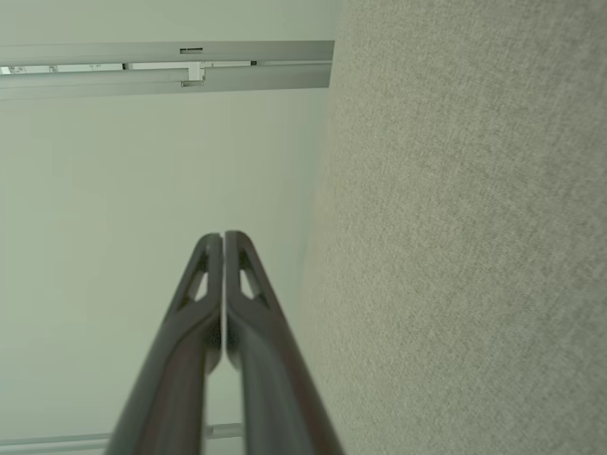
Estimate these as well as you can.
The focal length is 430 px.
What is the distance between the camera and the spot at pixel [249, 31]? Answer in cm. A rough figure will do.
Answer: ~63 centimetres.
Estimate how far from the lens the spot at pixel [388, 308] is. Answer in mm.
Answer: ~287 millimetres.
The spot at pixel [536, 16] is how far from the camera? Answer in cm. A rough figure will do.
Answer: ~17 centimetres.
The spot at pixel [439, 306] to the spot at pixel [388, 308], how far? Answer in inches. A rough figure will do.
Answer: ~2 inches.
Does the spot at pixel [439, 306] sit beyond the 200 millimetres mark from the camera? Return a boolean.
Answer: True
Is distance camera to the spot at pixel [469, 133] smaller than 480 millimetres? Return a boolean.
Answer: True
